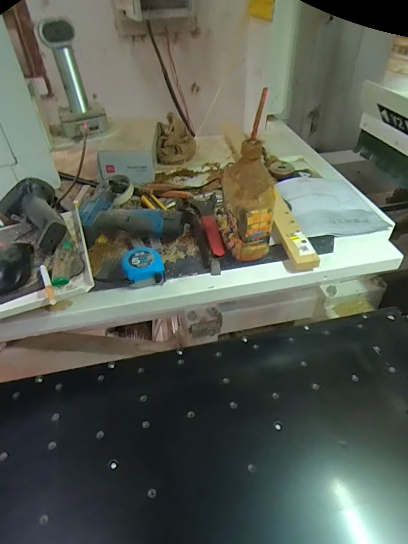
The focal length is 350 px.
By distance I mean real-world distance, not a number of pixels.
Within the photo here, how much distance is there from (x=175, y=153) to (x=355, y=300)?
666 millimetres

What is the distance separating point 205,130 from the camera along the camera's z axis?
130.1 centimetres

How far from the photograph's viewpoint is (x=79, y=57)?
5.288ft

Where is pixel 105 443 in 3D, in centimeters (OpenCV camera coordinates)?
(-15.0, 26.0, 52.8)

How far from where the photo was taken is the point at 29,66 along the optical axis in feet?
5.105

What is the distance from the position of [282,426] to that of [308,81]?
1.217 m

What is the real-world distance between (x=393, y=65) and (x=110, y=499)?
0.936 m

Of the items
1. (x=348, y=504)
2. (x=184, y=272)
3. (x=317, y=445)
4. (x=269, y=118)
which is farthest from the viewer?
(x=269, y=118)

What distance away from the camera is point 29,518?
46.3cm

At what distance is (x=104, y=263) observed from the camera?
618mm

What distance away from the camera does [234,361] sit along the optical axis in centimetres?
62.2

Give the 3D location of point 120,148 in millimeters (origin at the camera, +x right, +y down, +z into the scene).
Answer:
(-187, -276, 778)

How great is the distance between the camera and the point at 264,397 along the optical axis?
0.568 metres

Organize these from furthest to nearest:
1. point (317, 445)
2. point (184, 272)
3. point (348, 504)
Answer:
point (184, 272) → point (317, 445) → point (348, 504)

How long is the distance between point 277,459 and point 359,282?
69.0cm

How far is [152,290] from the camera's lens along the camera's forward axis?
0.573 meters

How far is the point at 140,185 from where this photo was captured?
2.617 ft

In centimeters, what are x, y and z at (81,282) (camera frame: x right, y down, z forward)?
(-16.0, 1.4, 45.5)

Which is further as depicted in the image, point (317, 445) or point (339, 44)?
point (339, 44)

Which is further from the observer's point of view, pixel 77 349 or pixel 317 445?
pixel 77 349

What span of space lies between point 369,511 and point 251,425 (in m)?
0.181

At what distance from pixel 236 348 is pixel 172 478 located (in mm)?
238

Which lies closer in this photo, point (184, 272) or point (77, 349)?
point (184, 272)
